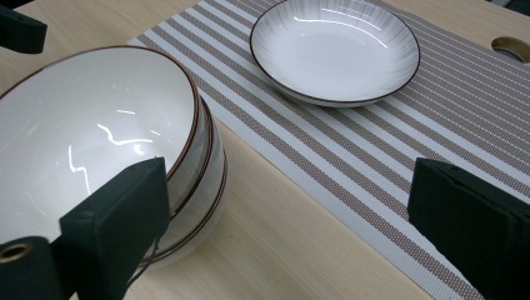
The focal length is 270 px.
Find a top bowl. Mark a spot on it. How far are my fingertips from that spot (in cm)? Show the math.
Where the fingertips would meet: at (286, 165), depth ≈ 11.2 cm
Top bowl: at (335, 49), depth ≈ 32.4 cm
Forward = object depth − fingertip depth = 32.4 − 11.2 = 21.2 cm
Right of the fingertips ≈ 7.6 cm
Down from the fingertips ≈ -12.7 cm
Straight-line distance = √(forward² + right² + down²) = √(21.2² + 7.6² + (-12.7)²) = 25.9 cm
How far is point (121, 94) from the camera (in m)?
0.17
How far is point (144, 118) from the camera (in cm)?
17.3
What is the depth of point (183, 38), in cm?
34.9
